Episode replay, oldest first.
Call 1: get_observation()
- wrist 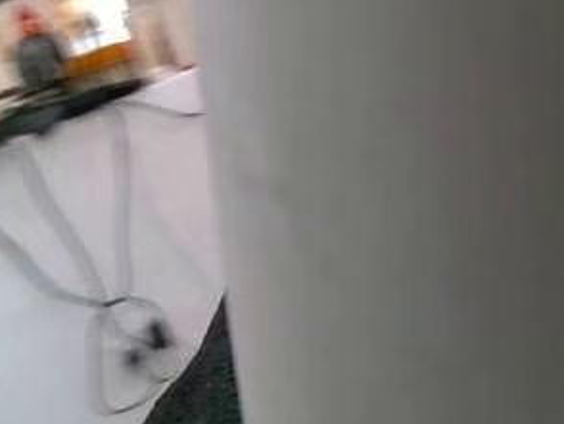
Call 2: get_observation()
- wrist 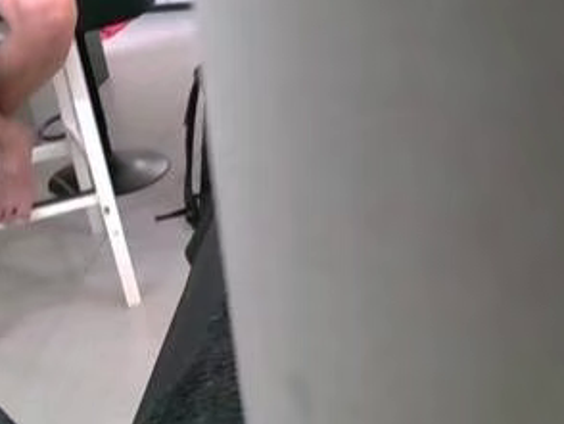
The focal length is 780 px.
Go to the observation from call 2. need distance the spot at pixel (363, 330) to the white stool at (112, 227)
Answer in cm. About 112.8 cm, straight-line.
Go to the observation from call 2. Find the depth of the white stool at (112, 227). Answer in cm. About 115.4 cm from the camera.
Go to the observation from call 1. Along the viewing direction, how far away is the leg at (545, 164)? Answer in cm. About 4.2 cm from the camera.
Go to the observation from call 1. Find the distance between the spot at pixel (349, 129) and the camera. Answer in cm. That's 4.7 cm.
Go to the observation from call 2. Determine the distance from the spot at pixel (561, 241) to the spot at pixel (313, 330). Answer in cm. Just about 1.8 cm.
